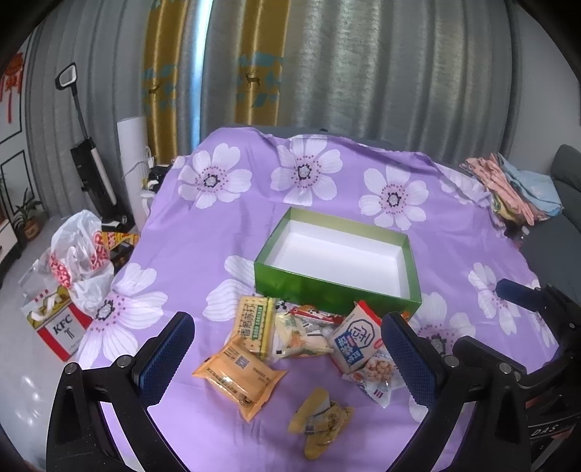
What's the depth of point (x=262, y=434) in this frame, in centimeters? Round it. approximately 19 centimeters
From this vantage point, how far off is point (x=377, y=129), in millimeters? approximately 957 millimeters
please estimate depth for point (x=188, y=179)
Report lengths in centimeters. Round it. approximately 60 centimeters
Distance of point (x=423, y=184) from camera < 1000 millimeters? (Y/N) Y
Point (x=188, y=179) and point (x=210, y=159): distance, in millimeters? approximately 103 millimeters
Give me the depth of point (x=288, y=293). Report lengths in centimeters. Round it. approximately 35 centimeters
